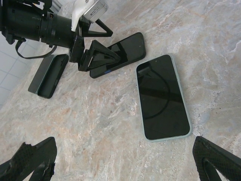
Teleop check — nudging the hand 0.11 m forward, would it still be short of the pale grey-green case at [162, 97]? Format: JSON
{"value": true}
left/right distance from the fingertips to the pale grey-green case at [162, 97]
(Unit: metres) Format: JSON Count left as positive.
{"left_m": -0.064}
